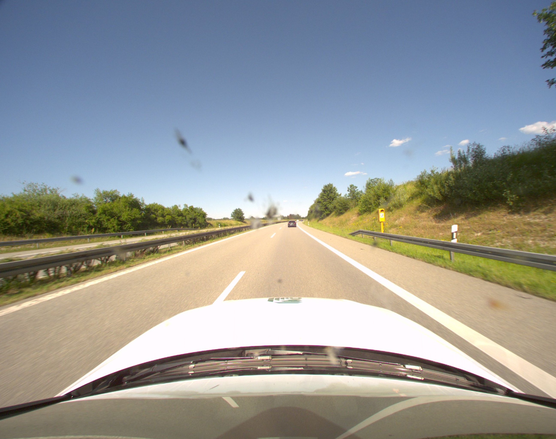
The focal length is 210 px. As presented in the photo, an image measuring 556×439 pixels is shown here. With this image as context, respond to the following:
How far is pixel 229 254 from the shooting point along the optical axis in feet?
30.7

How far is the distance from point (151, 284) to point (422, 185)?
23214mm

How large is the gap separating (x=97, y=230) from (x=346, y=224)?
3382cm

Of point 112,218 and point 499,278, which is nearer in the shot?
point 499,278

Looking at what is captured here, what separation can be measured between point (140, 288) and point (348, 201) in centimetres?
4479

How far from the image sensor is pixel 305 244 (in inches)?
492

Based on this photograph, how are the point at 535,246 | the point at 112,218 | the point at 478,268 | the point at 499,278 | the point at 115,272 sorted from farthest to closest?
the point at 112,218 → the point at 535,246 → the point at 115,272 → the point at 478,268 → the point at 499,278

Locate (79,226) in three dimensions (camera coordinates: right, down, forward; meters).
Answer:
(-23.23, 0.97, 23.86)

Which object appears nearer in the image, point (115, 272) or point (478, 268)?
point (478, 268)

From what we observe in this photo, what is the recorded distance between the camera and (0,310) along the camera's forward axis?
377 centimetres

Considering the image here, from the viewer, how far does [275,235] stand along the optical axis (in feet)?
64.3

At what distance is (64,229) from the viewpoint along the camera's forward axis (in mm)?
22042

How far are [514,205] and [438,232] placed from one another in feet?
11.6

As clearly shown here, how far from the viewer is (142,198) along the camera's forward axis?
36485mm

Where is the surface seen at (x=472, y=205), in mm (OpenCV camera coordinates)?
(11976, -791, 13110)

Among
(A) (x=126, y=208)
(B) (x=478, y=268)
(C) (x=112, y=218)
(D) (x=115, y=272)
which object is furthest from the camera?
(A) (x=126, y=208)

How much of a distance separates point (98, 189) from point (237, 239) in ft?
96.2

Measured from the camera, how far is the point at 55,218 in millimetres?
21631

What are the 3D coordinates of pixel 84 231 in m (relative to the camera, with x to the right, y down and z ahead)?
(-22.82, 1.51, 24.06)

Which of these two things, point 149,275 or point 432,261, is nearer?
point 149,275

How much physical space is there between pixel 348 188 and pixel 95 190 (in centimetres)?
4663

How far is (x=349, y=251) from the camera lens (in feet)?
31.8

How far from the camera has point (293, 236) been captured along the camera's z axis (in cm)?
1894
